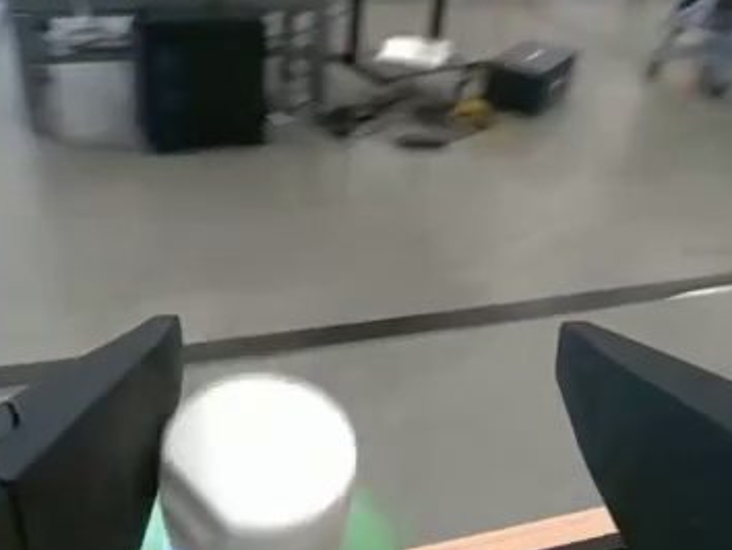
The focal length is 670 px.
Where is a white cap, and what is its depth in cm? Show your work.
Pixel: (257, 457)
Opposite edges: (160, 483), (354, 483)
Size in pixels = 354 - 160 = 194 px
Physical size: about 2.6 cm
Distance from the camera = focal length * physical size / size in pixels = 670 * 2.6 / 194 = 9.0 cm
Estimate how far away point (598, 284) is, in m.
1.916
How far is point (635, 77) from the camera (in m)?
3.550
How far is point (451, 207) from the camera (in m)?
2.259
